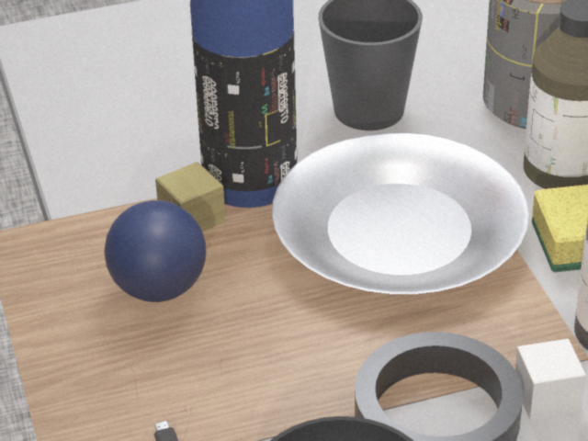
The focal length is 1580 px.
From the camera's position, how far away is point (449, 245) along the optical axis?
1.081 m

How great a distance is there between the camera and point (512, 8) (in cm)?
112.9

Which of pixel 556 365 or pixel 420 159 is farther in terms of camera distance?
pixel 420 159

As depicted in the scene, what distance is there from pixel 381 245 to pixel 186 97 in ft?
0.776

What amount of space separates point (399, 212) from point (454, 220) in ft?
0.128

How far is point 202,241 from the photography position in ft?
3.376

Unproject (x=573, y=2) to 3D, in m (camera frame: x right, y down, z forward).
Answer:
(0.190, -0.148, 1.076)

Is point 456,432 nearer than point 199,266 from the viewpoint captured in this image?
Yes

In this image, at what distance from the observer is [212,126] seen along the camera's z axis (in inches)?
42.87

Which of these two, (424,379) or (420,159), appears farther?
(420,159)

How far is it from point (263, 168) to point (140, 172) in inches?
4.23

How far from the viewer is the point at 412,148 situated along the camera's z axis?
3.763 ft

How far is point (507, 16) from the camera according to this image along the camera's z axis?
113.6 cm

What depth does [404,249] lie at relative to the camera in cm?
107.9

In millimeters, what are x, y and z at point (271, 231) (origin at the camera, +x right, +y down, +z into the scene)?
(-16, 8, 1103)

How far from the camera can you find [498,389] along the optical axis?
0.958 m

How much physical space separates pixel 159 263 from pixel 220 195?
10.4 cm

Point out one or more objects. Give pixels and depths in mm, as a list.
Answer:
- ball [154, 251]: 1004 mm
